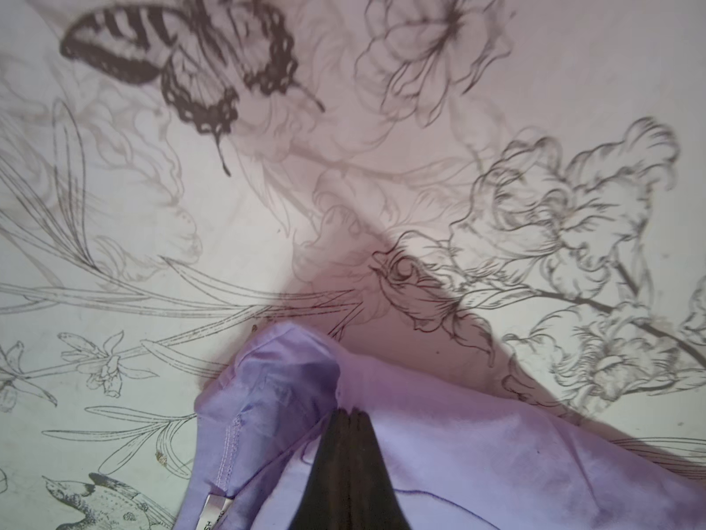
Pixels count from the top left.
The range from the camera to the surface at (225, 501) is 18.0 centimeters.
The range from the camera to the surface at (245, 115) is 11.4 centimeters.
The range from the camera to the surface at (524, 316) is 15.8 centimeters.
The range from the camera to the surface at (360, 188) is 12.7 centimeters.
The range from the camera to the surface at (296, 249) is 13.5 centimeters.
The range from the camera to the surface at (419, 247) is 13.9 centimeters.
